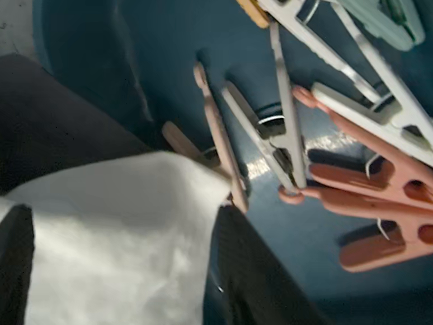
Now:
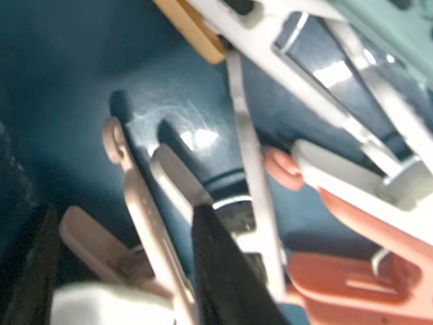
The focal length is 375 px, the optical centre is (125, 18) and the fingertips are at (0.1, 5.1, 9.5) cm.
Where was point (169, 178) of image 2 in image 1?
[231, 99]
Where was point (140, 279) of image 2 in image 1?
[211, 165]
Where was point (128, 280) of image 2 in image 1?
[203, 168]
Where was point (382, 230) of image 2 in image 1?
[365, 136]
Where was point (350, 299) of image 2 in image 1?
[346, 184]
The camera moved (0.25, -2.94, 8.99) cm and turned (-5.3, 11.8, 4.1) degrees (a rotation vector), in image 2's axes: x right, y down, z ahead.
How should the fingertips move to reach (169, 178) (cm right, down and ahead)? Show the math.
Same point in image 1: (231, 99)
Lens distortion: small
Corrected for the turn = (231, 99) rotated by (5.3, -11.8, -4.1) degrees = (154, 56)
Shift in y = 56 - 178 = -122 px
Pixels from centre = 56 - 18 = 38 px
Depth = (focal length * move down - pixels from centre * move ahead) / shift = (375 * (-2.94) - 38 * 8.99) / (-122) = (-1102.5 - 341.62) / (-122) = -1444.12 / (-122) = 11.8 cm
Right of the camera ~ 1.4 cm
Down from the camera ~ 4.7 cm
Offset = (right, down, depth) - fingertips = (1.4, 4.7, 11.8) - (0.1, 5.1, 9.5) = (1.3, -0.4, 2.3) cm
Would the fingertips close on that exact spot? no
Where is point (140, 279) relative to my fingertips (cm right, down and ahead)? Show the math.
Same point in image 1: (211, 165)
Lens distortion: small
Corrected for the turn = (211, 165) rotated by (5.3, -11.8, -4.1) degrees = (139, 119)
Shift in y = 119 - 279 = -160 px
Pixels from centre = 119 - 18 = 101 px
Depth = (focal length * move down - pixels from centre * move ahead) / shift = (375 * (-2.94) - 101 * 8.99) / (-160) = (-1102.5 - 907.99) / (-160) = -2010.49 / (-160) = 12.6 cm
Right of the camera ~ 0.5 cm
Down from the camera ~ 8.2 cm
Offset = (right, down, depth) - fingertips = (0.5, 8.2, 12.6) - (0.1, 5.1, 9.5) = (0.4, 3.1, 3.1) cm
Would the fingertips close on that exact spot? no
